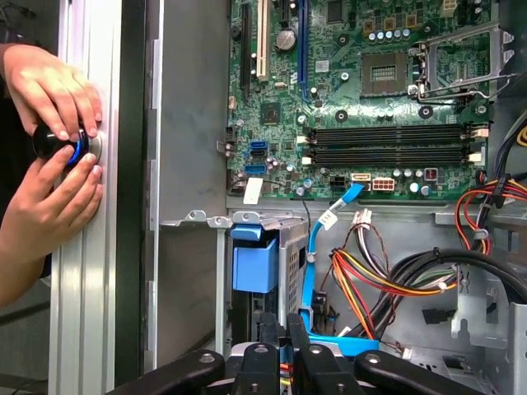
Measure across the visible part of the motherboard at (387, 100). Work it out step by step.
Actual size ≈ 24.6 cm
Opposite edges: (229, 100), (491, 100)
Size in pixels = 491 - 229 = 262 px
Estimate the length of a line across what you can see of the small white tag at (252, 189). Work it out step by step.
Actual size ≈ 2.5 cm
Opposite edges: (249, 204), (256, 178)
Size in pixels = √((256 - 249)² + (204 - 178)²) = 27 px
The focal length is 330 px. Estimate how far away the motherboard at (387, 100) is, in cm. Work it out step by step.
Distance from the camera = focal length × actual size / size in pixels = 330 × 24.6 / 262 = 31.0 cm
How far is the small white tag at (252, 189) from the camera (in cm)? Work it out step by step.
Distance from the camera = focal length × actual size / size in pixels = 330 × 2.5 / 27 = 30.6 cm
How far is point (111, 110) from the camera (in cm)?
42.9
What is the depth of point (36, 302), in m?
1.369
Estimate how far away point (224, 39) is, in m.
0.351
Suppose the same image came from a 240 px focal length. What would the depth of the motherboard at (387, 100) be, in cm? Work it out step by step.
Distance from the camera = focal length × actual size / size in pixels = 240 × 24.6 / 262 = 22.5 cm
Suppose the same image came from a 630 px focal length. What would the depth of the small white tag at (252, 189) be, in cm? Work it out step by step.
Distance from the camera = focal length × actual size / size in pixels = 630 × 2.5 / 27 = 58.3 cm
